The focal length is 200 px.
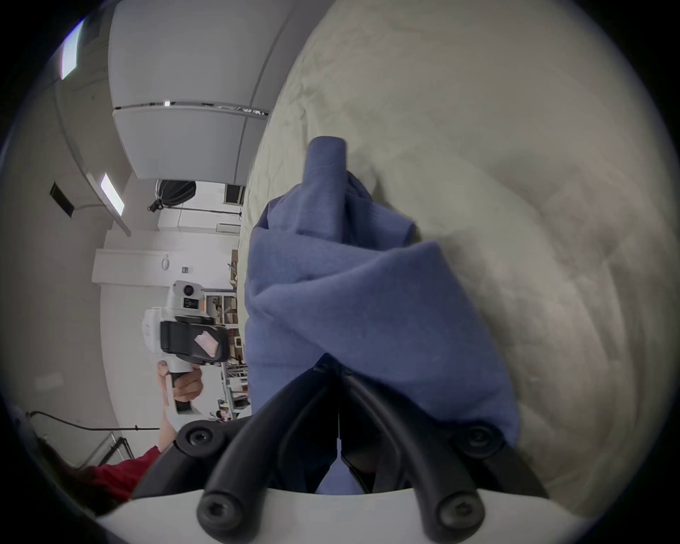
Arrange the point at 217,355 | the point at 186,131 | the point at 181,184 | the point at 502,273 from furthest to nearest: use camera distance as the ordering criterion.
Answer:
the point at 181,184 → the point at 186,131 → the point at 217,355 → the point at 502,273

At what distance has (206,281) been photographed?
4943 millimetres

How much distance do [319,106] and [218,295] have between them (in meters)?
6.333

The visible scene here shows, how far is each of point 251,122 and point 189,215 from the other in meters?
5.597

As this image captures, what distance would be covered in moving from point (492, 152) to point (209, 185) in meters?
7.657

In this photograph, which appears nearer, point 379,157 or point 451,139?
point 451,139

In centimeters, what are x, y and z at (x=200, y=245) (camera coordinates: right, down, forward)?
(-422.5, -80.4, 513.0)

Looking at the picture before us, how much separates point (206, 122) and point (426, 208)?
1.812 metres

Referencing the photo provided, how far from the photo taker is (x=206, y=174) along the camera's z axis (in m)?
1.604

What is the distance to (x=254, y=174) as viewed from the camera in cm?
69.2

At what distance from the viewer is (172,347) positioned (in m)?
0.163

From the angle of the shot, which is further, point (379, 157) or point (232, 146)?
point (232, 146)

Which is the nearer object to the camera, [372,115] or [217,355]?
[372,115]

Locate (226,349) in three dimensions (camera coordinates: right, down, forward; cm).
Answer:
(-10.8, 7.3, 16.3)

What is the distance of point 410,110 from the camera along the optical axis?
0.070 metres

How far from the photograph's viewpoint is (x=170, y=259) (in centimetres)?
453.4

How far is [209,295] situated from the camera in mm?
5171

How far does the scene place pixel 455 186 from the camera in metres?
0.060

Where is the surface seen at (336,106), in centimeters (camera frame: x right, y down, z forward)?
(-0.2, -13.4, 12.7)

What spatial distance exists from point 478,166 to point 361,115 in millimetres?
86

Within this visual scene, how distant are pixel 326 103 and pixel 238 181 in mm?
2169

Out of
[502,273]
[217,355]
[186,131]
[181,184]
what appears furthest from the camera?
[181,184]

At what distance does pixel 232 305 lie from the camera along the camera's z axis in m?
5.397
